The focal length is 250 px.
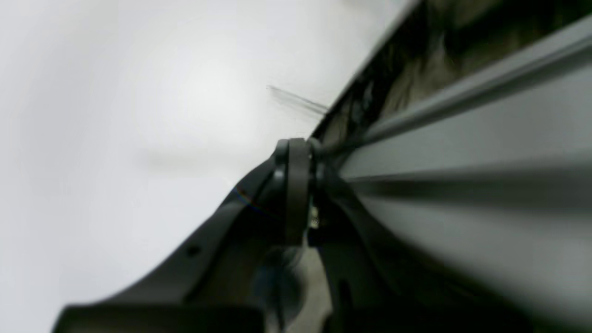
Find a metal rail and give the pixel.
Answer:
(462, 92)

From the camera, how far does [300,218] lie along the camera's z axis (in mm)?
96

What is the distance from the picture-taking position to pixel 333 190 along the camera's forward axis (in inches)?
3.39

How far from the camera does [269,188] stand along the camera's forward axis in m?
0.088

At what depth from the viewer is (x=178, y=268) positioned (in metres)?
0.055

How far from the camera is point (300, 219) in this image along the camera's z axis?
0.316 ft

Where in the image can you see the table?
(139, 139)

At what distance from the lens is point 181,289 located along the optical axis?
0.161 ft

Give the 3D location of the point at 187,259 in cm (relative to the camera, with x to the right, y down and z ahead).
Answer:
(-2.6, 2.1, 5.8)

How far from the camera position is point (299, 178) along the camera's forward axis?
94mm

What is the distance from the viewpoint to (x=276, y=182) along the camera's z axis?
9.2cm

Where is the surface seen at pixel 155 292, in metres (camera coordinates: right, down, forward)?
(-0.028, 0.024, 0.049)
